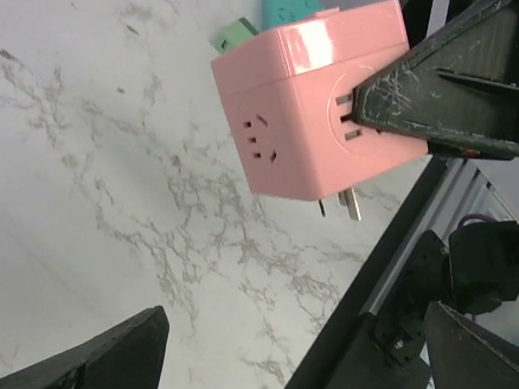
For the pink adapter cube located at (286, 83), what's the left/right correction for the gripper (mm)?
Left: 3 mm.

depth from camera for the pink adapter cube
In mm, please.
153 mm.

